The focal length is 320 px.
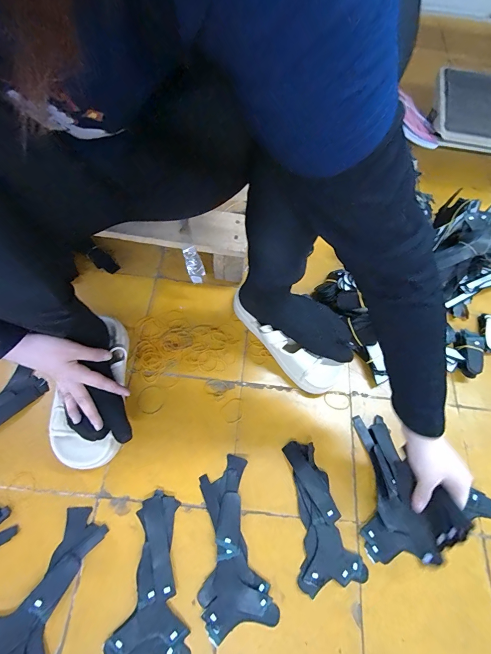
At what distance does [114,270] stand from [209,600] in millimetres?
574

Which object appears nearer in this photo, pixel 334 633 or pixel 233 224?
pixel 334 633

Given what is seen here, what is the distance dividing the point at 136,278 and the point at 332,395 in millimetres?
443

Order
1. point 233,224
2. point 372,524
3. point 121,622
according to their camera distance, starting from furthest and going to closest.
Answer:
1. point 233,224
2. point 372,524
3. point 121,622

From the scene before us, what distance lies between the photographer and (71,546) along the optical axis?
45.4 cm

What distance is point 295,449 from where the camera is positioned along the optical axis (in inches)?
20.91

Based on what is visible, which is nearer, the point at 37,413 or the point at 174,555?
the point at 174,555

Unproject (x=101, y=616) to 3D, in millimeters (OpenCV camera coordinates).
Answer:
(-191, 384, 426)

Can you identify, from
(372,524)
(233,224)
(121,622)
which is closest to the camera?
(121,622)

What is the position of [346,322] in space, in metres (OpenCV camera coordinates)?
(0.185, -0.009, 0.587)

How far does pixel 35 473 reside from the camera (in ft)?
1.62

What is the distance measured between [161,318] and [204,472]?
0.29 meters

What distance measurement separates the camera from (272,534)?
48.5 centimetres

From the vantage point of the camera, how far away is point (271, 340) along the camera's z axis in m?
0.55

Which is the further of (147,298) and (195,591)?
(147,298)

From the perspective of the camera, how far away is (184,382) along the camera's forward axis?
0.57m

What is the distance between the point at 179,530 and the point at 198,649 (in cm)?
13.9

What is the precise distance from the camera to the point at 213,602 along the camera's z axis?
44.2 centimetres

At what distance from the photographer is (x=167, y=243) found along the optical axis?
1.890 feet

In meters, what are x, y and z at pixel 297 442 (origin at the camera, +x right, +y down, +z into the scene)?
(0.087, 0.194, 0.539)

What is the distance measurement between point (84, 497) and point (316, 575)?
35.7 cm

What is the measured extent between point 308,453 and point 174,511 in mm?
227

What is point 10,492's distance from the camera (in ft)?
1.57
